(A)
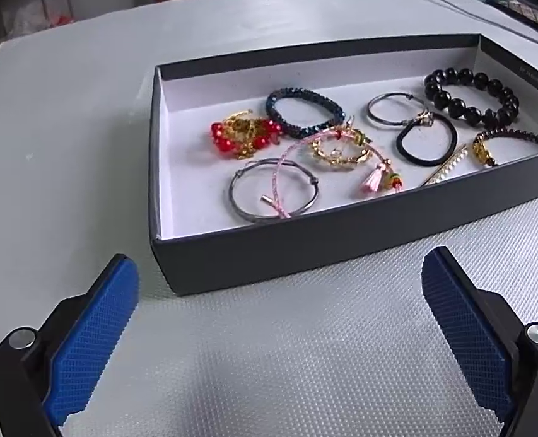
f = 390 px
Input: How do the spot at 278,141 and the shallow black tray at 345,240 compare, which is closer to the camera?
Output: the shallow black tray at 345,240
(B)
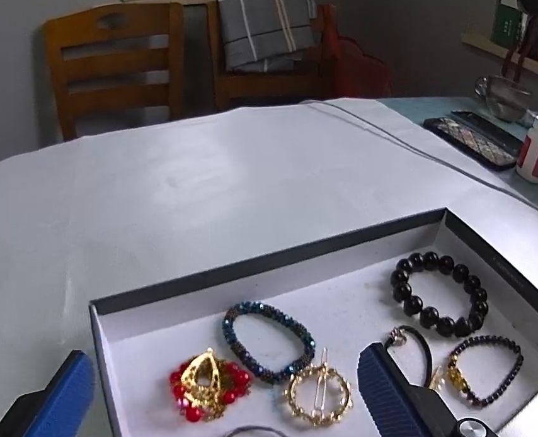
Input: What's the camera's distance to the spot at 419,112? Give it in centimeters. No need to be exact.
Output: 65 centimeters
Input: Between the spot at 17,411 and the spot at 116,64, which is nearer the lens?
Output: the spot at 17,411
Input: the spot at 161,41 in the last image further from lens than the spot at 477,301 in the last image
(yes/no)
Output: yes
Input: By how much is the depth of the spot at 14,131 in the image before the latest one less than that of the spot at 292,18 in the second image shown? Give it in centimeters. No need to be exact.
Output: 82 centimeters
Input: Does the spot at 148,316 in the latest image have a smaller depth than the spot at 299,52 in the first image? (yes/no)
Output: yes
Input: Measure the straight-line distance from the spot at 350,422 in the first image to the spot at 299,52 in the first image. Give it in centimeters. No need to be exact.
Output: 25 centimeters
